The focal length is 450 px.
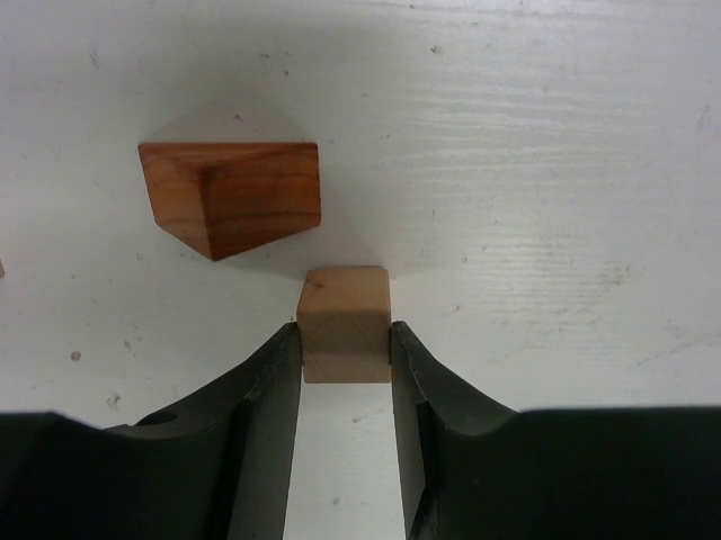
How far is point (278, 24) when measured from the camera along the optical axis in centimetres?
12.9

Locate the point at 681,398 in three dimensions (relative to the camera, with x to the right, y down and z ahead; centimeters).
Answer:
(14.3, 5.7, 19.8)

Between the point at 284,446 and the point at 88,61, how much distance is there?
0.417 feet

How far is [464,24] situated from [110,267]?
0.487 feet

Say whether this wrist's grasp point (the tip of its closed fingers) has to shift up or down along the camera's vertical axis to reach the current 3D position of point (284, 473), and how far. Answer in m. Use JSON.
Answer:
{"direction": "down", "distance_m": 0.032}

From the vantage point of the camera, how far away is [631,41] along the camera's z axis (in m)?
0.131

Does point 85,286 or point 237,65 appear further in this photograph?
point 85,286

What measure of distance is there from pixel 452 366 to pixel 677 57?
5.18 inches

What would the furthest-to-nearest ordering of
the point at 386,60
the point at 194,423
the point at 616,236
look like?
the point at 616,236
the point at 386,60
the point at 194,423

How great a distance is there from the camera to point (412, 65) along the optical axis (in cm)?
13.4

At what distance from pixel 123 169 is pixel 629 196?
0.174 m

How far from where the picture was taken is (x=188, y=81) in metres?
0.136

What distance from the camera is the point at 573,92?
13.7 centimetres

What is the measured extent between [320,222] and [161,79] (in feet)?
0.218

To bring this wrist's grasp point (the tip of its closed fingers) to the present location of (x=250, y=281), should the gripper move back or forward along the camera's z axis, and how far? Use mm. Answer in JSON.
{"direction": "forward", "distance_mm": 21}

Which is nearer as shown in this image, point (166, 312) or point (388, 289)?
point (388, 289)

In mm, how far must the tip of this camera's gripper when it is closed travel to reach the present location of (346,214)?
41

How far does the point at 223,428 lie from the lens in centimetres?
6.8

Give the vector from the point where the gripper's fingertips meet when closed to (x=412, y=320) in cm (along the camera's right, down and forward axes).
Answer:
(2.5, -0.1, 2.9)

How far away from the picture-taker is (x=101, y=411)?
0.664ft

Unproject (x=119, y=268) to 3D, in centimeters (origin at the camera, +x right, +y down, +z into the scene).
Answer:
(-9.2, -0.2, 16.7)

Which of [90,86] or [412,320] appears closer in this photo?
[90,86]

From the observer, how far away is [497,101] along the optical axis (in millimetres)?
139

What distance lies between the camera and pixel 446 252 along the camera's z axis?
0.164m

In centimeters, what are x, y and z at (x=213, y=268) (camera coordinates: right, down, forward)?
(-5.6, -0.2, 16.7)

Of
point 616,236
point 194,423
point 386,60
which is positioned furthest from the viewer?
point 616,236

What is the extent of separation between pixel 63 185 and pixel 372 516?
0.701 feet
